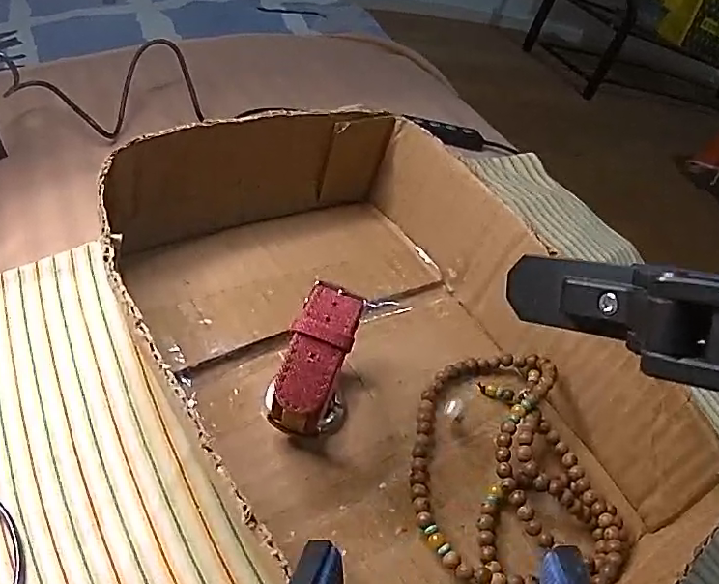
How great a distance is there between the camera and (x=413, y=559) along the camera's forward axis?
0.641ft

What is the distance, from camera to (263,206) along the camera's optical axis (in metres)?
0.31

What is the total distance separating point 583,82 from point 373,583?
6.151ft

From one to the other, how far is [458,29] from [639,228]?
39.65 inches

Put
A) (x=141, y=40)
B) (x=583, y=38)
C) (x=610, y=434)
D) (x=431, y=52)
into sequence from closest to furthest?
1. (x=610, y=434)
2. (x=141, y=40)
3. (x=431, y=52)
4. (x=583, y=38)

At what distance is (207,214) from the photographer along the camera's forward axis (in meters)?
0.29

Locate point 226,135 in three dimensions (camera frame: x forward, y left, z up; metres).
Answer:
(0.270, 0.063, 0.075)

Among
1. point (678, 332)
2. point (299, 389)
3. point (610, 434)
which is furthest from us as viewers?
point (610, 434)

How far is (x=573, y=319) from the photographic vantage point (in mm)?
144

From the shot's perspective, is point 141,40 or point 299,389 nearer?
point 299,389

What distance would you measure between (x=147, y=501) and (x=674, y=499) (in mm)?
214

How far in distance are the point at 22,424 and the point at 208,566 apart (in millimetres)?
95

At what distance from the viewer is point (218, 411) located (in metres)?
0.23

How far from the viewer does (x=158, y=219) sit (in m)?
0.27

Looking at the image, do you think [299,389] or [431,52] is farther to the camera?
[431,52]

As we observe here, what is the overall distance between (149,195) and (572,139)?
130.5cm

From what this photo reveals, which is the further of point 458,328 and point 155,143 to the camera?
point 458,328

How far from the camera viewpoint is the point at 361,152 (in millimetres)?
323

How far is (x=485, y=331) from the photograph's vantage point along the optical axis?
295 millimetres

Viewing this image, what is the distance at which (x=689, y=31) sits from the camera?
1.70 metres

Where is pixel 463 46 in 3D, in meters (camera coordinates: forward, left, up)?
(1.658, -0.283, 0.742)

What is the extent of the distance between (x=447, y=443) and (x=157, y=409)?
0.395 feet

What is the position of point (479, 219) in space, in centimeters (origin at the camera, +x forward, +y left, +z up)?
(28.9, -5.8, 3.7)
